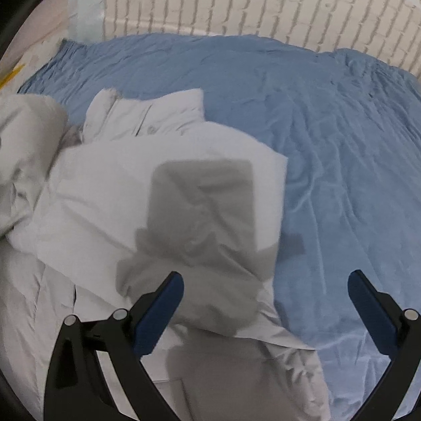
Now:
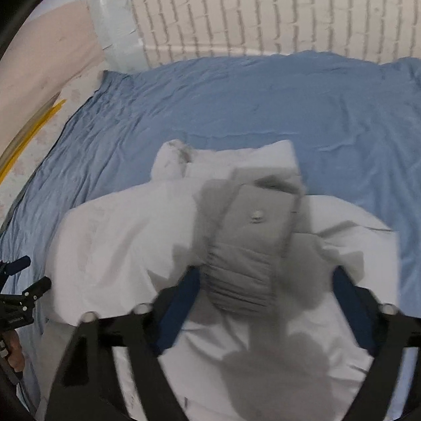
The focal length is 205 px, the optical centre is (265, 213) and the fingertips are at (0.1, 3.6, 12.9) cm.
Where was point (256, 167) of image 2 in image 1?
[167, 104]
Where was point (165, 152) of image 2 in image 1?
[100, 96]
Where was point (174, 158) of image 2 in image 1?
[106, 101]
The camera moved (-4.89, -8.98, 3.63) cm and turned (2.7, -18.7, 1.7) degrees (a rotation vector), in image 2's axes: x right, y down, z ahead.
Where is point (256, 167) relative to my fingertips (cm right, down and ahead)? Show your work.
Match in image 1: (167, 104)
Lens distortion: too large to triangulate
Depth by eye ≈ 24.8 cm
Right of the camera = (x − centre x) × depth ÷ focal length = (256 − 265) × 24.8 ÷ 205 = -1.1 cm
Down from the camera = (y − centre y) × depth ÷ focal length = (167 − 213) × 24.8 ÷ 205 = -5.6 cm
Offset = (right, down, depth) − fingertips = (-1.1, -5.6, 24.8) − (0.1, 3.6, 12.9) = (-1.2, -9.2, 11.9) cm
Between the fingers? no
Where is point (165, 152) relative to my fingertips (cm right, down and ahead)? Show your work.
Match in image 1: (100, 96)
Lens distortion: too large to triangulate
Depth by eye ≈ 25.6 cm
Right of the camera ≈ -14.1 cm
Down from the camera ≈ -8.6 cm
Offset = (right, down, depth) − fingertips = (-14.1, -8.6, 25.6) − (0.1, 3.6, 12.9) = (-14.2, -12.2, 12.7) cm
Between the fingers? no
